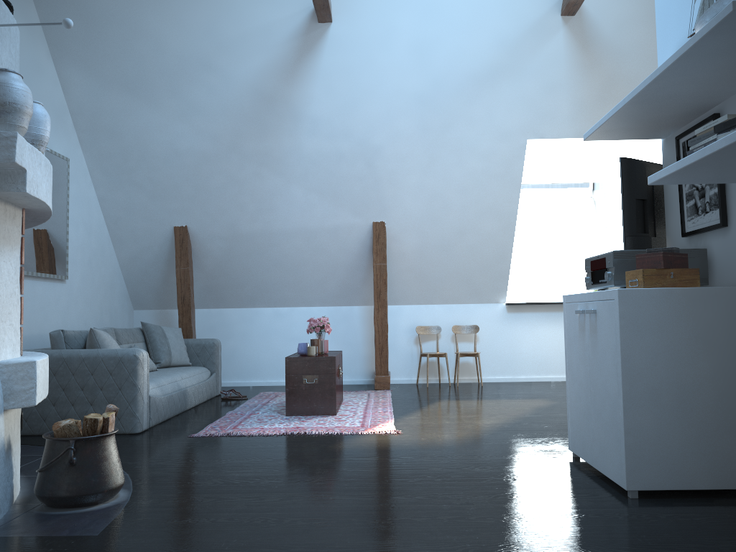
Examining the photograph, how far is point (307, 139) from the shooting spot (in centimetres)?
649

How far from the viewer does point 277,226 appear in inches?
280

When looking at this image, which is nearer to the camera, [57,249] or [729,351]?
[729,351]

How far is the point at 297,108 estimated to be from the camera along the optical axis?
20.6 ft

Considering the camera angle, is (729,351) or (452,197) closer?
(729,351)

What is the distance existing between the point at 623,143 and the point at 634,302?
4.40m

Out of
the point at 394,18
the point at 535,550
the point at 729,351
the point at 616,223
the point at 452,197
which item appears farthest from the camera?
the point at 616,223

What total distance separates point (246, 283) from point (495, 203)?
10.00 feet

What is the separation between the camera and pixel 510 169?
6678 mm

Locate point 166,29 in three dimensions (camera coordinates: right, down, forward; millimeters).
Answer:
(-1845, -2260, 5834)

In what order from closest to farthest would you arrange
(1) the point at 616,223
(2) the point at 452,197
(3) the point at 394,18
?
(3) the point at 394,18, (2) the point at 452,197, (1) the point at 616,223

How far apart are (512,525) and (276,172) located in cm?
495

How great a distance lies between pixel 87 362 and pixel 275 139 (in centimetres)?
296

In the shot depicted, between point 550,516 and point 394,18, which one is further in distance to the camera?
point 394,18

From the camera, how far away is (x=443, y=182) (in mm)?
6775

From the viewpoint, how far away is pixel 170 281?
759 cm

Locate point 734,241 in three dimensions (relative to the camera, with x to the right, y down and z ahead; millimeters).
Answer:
(1734, -165, 3018)

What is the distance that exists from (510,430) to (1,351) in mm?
3210

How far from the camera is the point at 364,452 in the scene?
3.85 metres

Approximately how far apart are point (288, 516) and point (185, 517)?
1.41ft

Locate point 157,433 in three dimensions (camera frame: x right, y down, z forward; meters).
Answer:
(-1.53, 1.14, 4.61)

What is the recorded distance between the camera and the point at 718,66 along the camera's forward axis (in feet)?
8.67

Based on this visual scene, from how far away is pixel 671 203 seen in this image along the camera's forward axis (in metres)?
3.65
